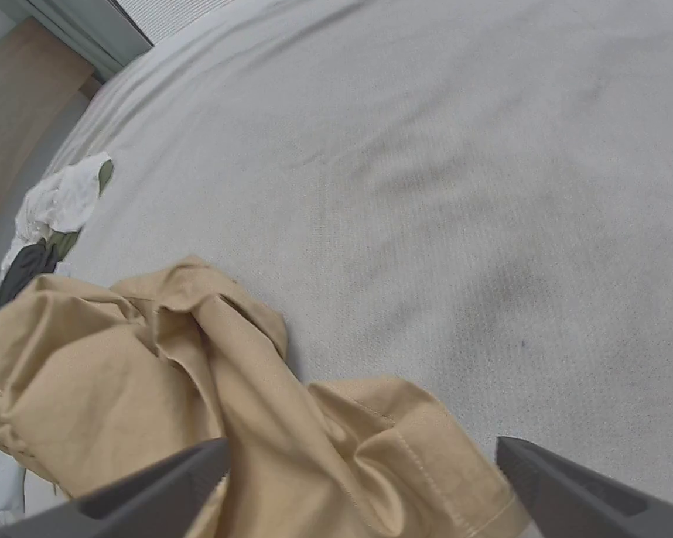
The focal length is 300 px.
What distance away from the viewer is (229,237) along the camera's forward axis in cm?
22.9

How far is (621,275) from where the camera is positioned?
0.110 m

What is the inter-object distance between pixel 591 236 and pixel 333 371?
152 mm

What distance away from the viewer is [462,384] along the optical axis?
12.3cm

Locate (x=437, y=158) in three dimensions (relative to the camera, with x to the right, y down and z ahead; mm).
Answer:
(63, -71, 181)

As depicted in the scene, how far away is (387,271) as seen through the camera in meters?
0.163

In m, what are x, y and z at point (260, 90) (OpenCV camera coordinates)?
(-0.088, -0.202, 0.316)

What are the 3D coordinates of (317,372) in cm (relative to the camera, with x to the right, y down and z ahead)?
(-1.1, 5.5, 15.6)

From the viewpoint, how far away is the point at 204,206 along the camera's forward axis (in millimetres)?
261

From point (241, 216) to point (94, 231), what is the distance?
0.977ft

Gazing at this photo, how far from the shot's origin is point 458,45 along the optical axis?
0.230 metres

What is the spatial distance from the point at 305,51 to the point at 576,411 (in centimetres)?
41.7

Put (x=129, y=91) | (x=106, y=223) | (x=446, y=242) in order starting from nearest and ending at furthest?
(x=446, y=242)
(x=106, y=223)
(x=129, y=91)

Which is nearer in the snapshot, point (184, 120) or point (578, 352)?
point (578, 352)

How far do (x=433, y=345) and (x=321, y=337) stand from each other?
6.1cm

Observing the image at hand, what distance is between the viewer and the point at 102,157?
441 millimetres

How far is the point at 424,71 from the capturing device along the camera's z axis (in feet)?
0.743

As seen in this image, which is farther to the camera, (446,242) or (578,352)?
(446,242)

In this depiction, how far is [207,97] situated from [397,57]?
26.6 cm

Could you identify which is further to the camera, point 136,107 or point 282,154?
point 136,107

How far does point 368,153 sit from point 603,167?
5.98 inches

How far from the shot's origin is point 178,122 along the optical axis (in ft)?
1.245

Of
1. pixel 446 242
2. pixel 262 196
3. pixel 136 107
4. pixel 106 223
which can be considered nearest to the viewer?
pixel 446 242
